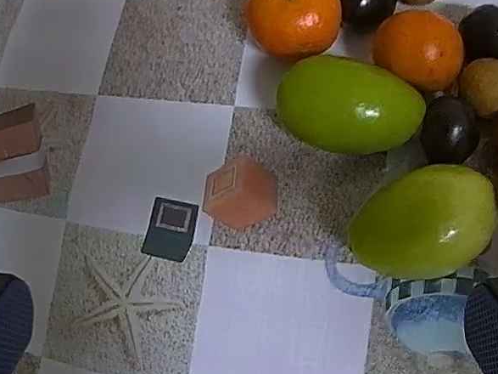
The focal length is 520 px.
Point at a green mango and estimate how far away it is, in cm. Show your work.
Pixel: (336, 104)
Opposite edges: (278, 86), (417, 128)
Apparent size = sqrt((417 - 278)^2 + (128 - 86)^2) = 145 px
Physical size ≈ 5.4 cm
Distance from the camera = focal length * physical size / apparent size = 520 * 5.4 / 145 = 19.4 cm
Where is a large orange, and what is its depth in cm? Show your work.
Pixel: (293, 12)
Opposite edges: (246, 5), (340, 21)
Apparent size = sqrt((340 - 246)^2 + (21 - 5)^2) = 95 px
Physical size ≈ 3.9 cm
Distance from the camera = focal length * physical size / apparent size = 520 * 3.9 / 95 = 21.3 cm
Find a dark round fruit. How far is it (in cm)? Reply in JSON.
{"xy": [369, 0], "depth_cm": 21.3}
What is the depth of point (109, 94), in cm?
23.7
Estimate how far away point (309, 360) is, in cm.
18.0
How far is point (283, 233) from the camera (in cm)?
20.0
